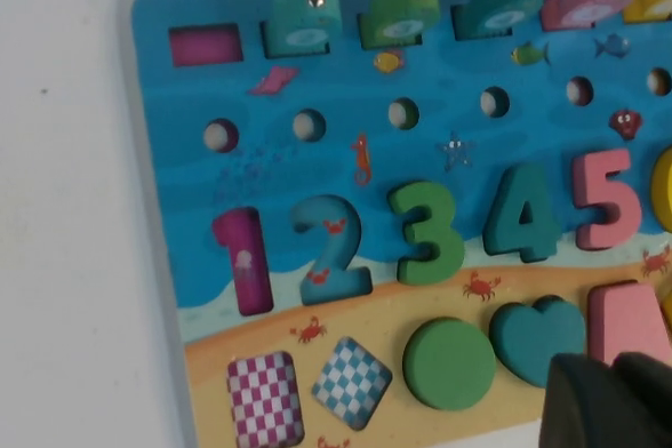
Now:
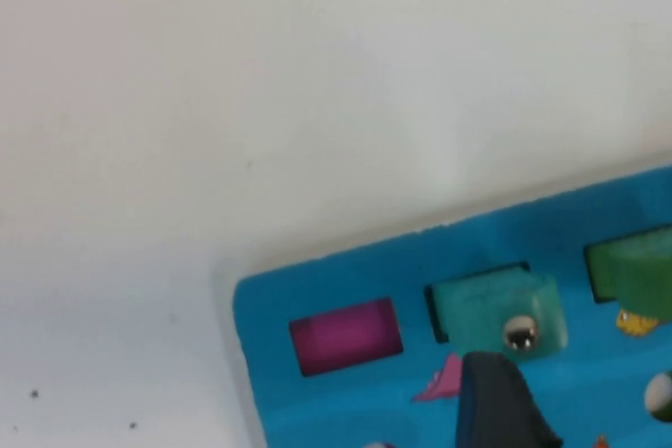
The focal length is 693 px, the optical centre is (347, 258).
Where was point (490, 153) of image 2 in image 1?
out of view
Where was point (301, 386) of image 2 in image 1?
[172, 73]
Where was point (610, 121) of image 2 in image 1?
out of view
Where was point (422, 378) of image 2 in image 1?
[254, 79]
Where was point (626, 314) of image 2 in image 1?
[380, 59]
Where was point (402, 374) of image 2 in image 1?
[241, 74]
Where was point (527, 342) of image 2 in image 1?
[319, 2]
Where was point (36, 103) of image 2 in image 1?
out of view
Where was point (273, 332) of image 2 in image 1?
[157, 33]
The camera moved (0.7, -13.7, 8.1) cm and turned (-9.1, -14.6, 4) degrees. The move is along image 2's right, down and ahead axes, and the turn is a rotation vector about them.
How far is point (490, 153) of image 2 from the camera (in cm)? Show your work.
Match in image 1: out of view, so can't triangulate
Depth by eye ≈ 17.0 cm
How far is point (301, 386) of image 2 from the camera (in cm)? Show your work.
Match in image 1: (172, 73)
Lens distortion: small
Corrected for the turn = (172, 73) rotated by (9.1, 14.6, -4) degrees = (331, -36)
Parallax in y = -36 − 386 = -422 px
Pixels from centre = -36 − 258 = -294 px
Depth = (focal length × move down − pixels from centre × move ahead) / parallax = (693 × (-13.7) − (-294) × 8.1) / (-422) = (-9494.1 − (-2381.4)) / (-422) = -7112.7 / (-422) = 16.9 cm
